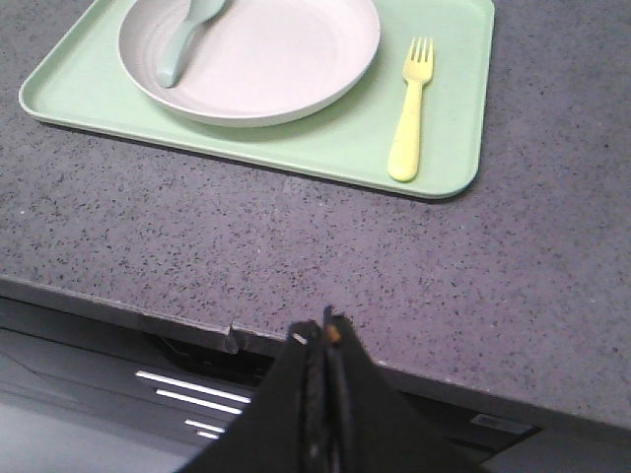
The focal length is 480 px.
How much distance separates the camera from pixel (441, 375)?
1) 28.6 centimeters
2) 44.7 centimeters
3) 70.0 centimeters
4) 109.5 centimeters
1)
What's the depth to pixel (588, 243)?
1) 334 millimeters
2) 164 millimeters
1)
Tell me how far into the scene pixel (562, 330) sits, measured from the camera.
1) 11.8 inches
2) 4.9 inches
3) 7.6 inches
1)
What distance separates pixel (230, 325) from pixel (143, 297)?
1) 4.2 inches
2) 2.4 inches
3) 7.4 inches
2)
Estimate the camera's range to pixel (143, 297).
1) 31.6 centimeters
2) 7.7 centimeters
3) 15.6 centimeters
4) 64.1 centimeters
1)
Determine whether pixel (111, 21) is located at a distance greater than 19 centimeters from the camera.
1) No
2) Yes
2)
